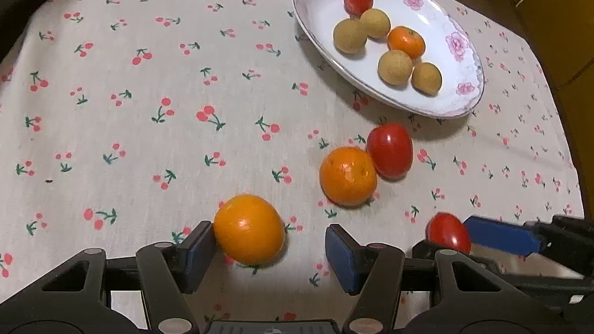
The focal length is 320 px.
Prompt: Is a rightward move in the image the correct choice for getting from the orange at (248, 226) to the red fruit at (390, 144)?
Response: Yes.

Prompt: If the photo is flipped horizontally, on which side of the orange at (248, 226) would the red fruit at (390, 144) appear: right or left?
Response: Left.

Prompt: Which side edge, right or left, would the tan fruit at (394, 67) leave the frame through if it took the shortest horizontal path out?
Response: Right.

